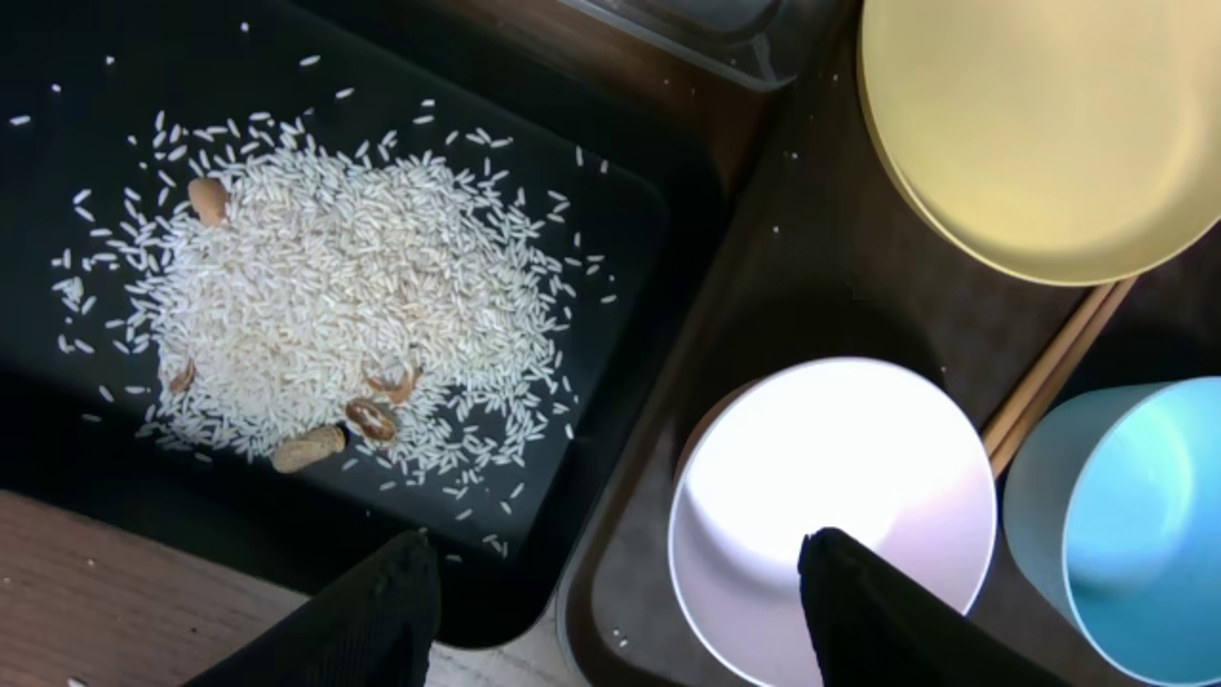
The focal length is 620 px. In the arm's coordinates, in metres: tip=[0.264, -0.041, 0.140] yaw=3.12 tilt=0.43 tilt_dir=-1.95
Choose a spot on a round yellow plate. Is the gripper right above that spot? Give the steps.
Round yellow plate: pixel (1040, 98)
Going straight down, the gripper lands at: (551, 408)
Offset right in the image: about 0.202 m
Offset up in the image: about 0.130 m
Image right, in the arm's axes = (cos(yaw), sin(yaw)) = (cos(3.12), sin(3.12)) = (-1.000, 0.022)
Image up, in the arm's axes = (-sin(yaw), cos(yaw)) = (-0.022, -1.000)
Move = offset right * image right + offset up * image up = 0.202 * (-1.000, 0.022) + 0.130 * (-0.022, -1.000) = (-0.205, -0.126) m
Target = tip + move = (0.264, -0.041) + (-0.205, -0.126) = (0.059, -0.167) m
Length of the move = sqrt((-0.205)^2 + (-0.126)^2) = 0.241 m
Lined up (within 0.02 m)? 0.241 >= 0.02, so no
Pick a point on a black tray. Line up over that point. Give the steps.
Black tray: pixel (290, 527)
Going straight down, the gripper lands at: (551, 408)
Offset right in the image: about -0.094 m
Offset up in the image: about -0.042 m
Image right, in the arm's axes = (cos(yaw), sin(yaw)) = (cos(3.12), sin(3.12)) = (-1.000, 0.022)
Image up, in the arm's axes = (-sin(yaw), cos(yaw)) = (-0.022, -1.000)
Move = offset right * image right + offset up * image up = -0.094 * (-1.000, 0.022) + (-0.042) * (-0.022, -1.000) = (0.095, 0.040) m
Target = tip + move = (0.264, -0.041) + (0.095, 0.040) = (0.359, -0.001) m
Length of the move = sqrt(0.095^2 + 0.040^2) = 0.103 m
Already lined up (within 0.02 m)? 0.103 >= 0.02, so no
